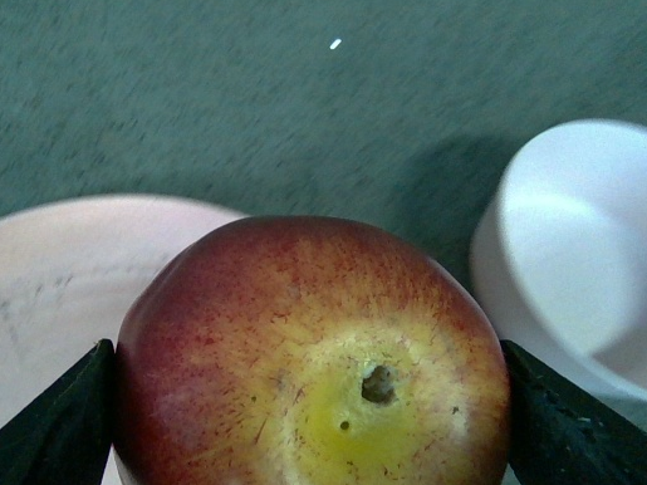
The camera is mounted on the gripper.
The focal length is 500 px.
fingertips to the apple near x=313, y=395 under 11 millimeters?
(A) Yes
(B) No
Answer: B
